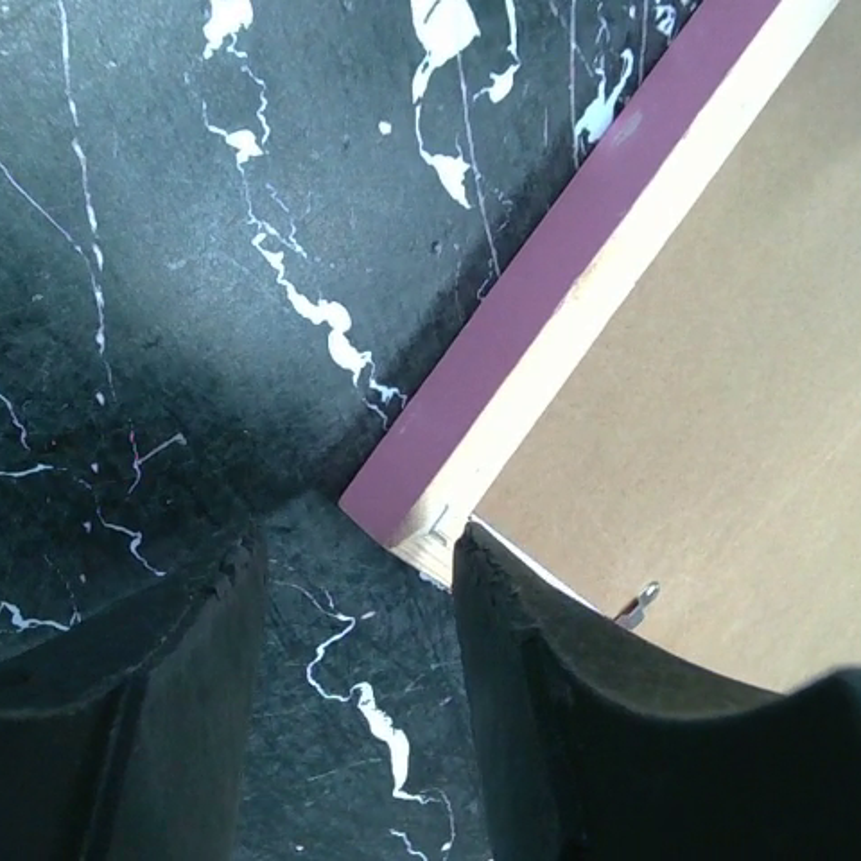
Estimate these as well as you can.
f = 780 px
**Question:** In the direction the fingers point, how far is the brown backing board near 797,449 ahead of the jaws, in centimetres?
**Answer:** 7.9

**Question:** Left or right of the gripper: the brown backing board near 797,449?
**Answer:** right

